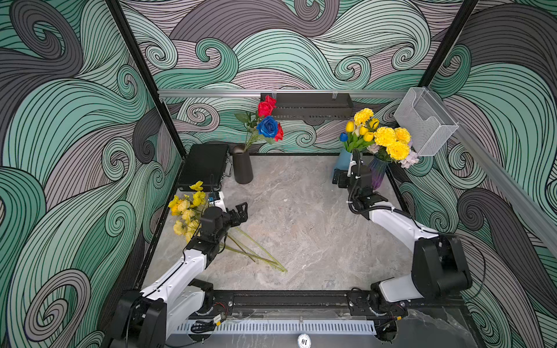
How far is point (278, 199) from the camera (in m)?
1.043
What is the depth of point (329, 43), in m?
0.827
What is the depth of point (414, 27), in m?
0.781
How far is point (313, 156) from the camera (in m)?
1.255
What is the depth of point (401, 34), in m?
0.793
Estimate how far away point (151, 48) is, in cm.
84.4
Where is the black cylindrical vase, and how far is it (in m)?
(241, 158), 0.989 m
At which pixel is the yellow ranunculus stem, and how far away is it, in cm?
(198, 197), 96.9 cm
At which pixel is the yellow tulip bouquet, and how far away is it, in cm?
(358, 135), 89.2 cm
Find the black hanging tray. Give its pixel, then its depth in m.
(314, 108), 0.963 m
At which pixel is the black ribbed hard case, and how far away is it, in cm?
(205, 159), 118.8 cm
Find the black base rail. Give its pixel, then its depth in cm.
(228, 304), 74.3 cm
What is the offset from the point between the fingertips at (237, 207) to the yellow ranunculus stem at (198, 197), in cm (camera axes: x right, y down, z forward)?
-19.7, -2.9, 10.4
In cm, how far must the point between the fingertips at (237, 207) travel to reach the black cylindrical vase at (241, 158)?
24.2
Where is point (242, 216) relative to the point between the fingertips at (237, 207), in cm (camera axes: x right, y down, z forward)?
3.3, 1.6, -9.2
